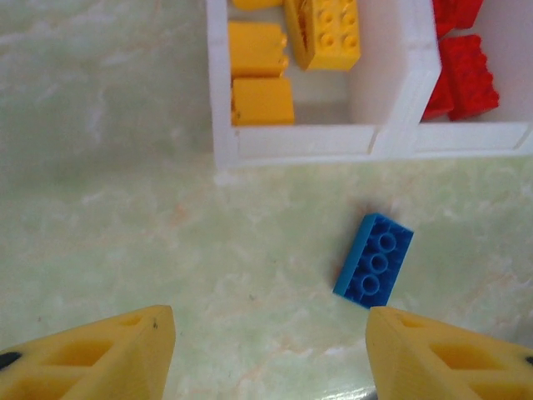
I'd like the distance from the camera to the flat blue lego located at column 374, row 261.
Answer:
0.234 metres
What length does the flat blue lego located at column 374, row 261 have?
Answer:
0.064 metres
